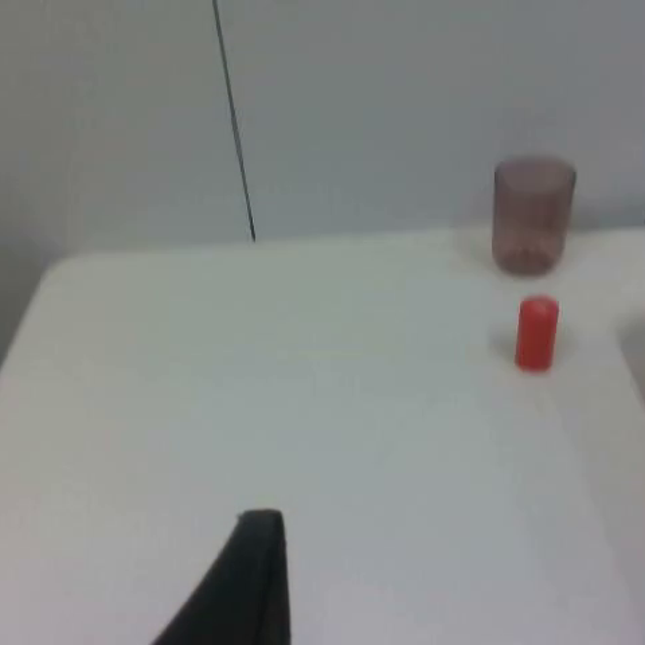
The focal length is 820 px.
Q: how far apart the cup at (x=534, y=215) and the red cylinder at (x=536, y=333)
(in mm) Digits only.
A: 141
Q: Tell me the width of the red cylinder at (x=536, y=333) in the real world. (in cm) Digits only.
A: 2.9
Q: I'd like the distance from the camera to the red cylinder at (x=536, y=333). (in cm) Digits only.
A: 65.0
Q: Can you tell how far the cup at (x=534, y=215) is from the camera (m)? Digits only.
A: 0.739
